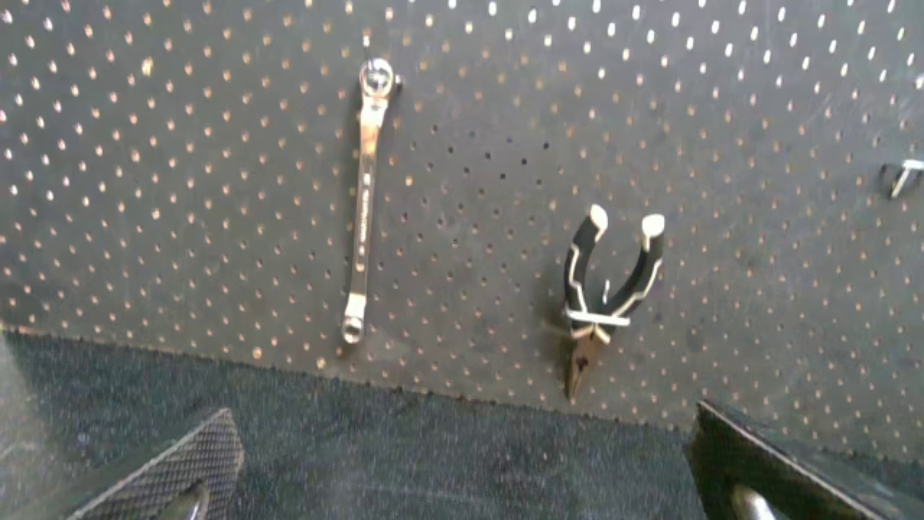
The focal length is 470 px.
To face the silver wrench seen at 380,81 head-on, the hand should translate 0.060 metres left and 0.044 metres up.
With respect to the fingers, the pegboard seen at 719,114 is located on the right.
The gripper's vertical error to the pegboard, expressed in its own frame, is 0.023 metres up.
I need to move sideways to line up with the pliers seen at 598,317, and the move is 0.086 metres right.
In this image, the depth of the pliers seen at 598,317 is roughly 0.318 metres.
The camera sees the silver wrench at a depth of 0.290 metres.
